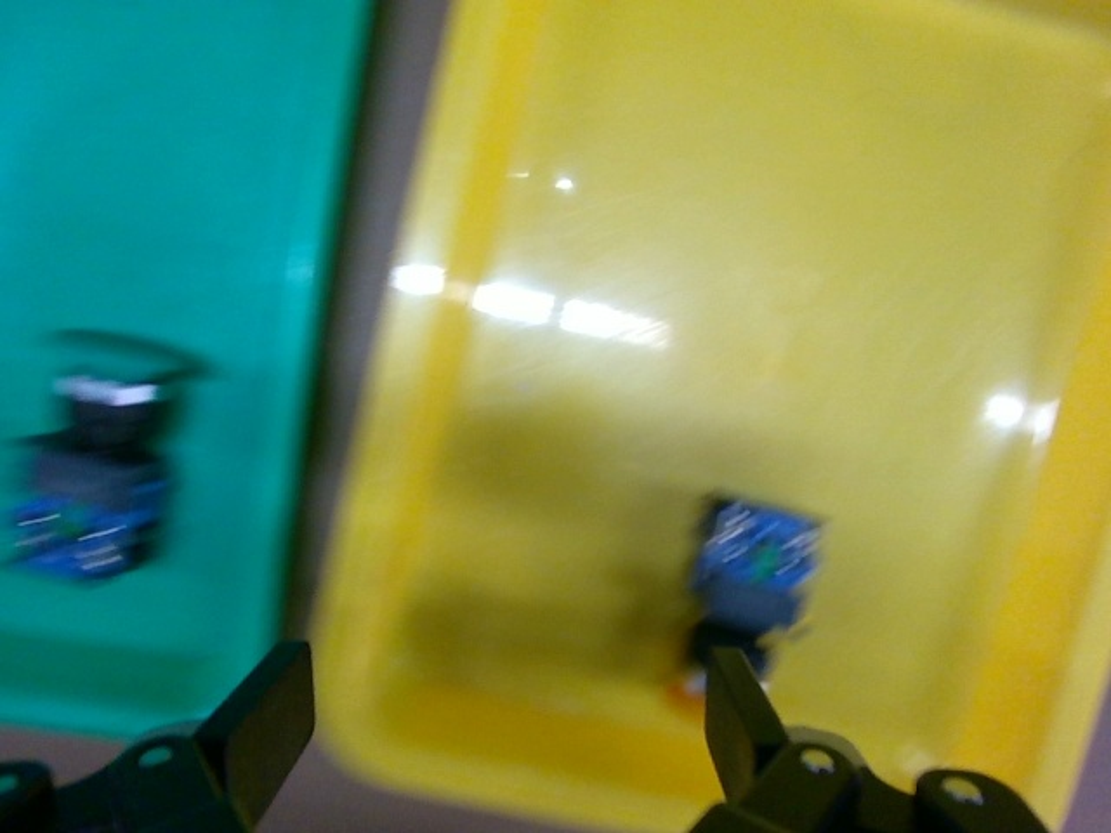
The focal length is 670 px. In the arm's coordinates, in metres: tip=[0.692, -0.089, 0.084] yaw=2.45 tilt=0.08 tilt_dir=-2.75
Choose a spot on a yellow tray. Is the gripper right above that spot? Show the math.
Yellow tray: at (769, 250)
Going straight down, the gripper lands at: (519, 572)
Error right in the image ≈ 0.091 m
Error up in the image ≈ 0.117 m
Image right, in the arm's axes = (cos(yaw), sin(yaw)) = (cos(2.45), sin(2.45)) = (-0.770, 0.638)
Image up, in the arm's axes = (-sin(yaw), cos(yaw)) = (-0.638, -0.770)
Move = error right × image right + error up × image up = 0.091 × (-0.770, 0.638) + 0.117 × (-0.638, -0.770) = (-0.145, -0.032) m
Goal = tip + move = (0.692, -0.089) + (-0.145, -0.032) = (0.547, -0.121) m
Length of the move = √((-0.145)² + (-0.032)²) = 0.148 m
Lined up (within 0.02 m)? 0.148 ≥ 0.02, so no
